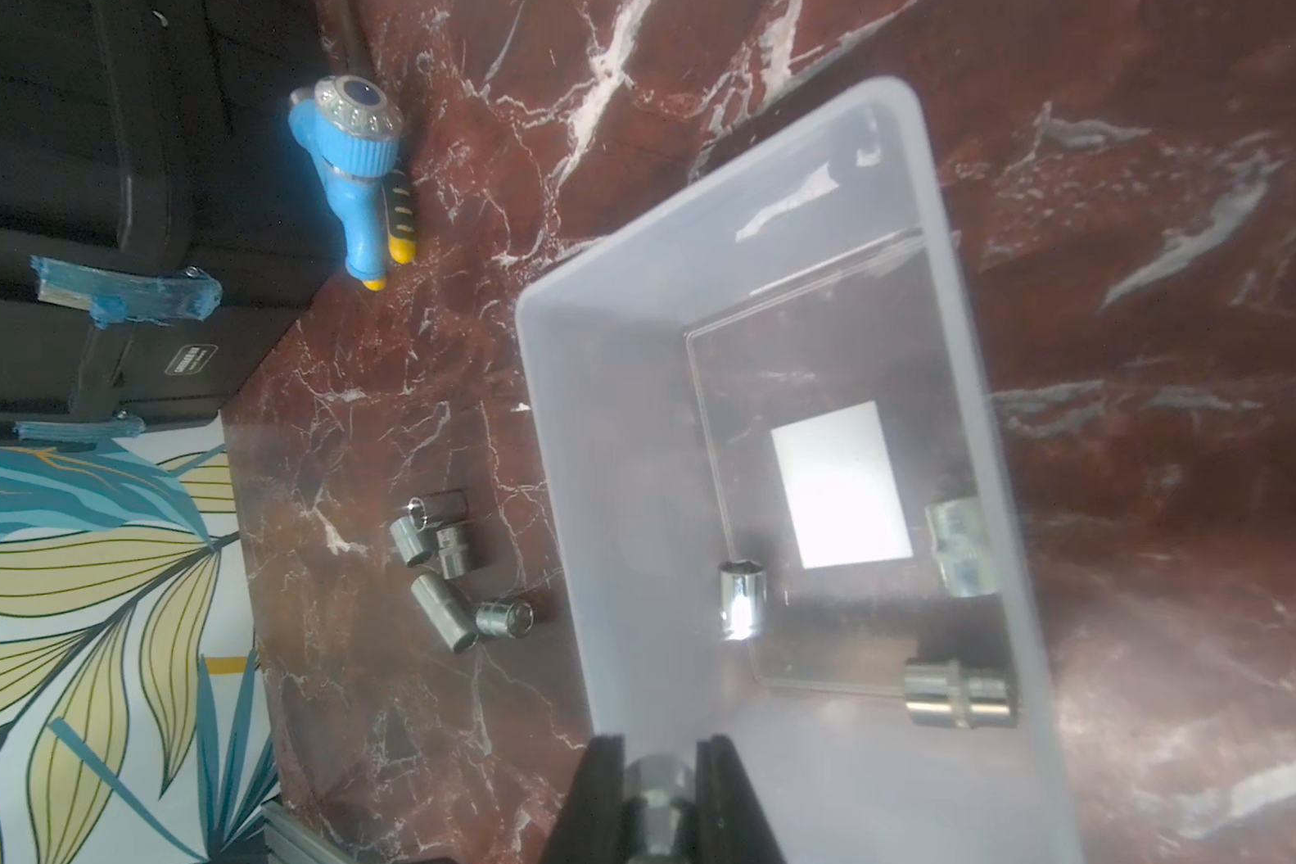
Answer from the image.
more distant: the white label at pixel (839, 483) or the held socket at pixel (655, 815)	the white label
the white label at pixel (839, 483) width across	3.5 centimetres
